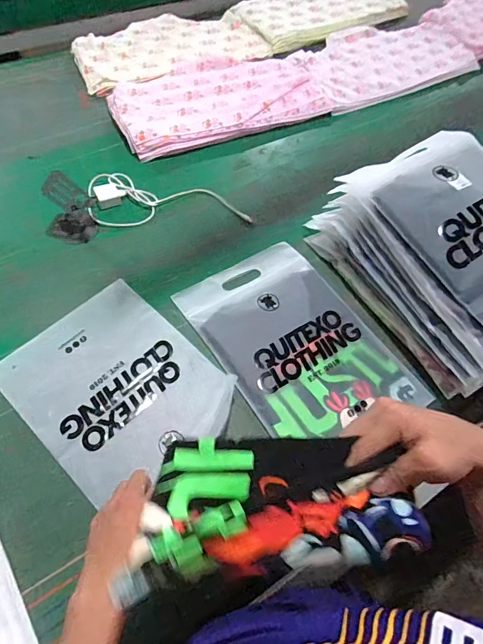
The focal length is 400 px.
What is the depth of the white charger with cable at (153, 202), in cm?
76.1
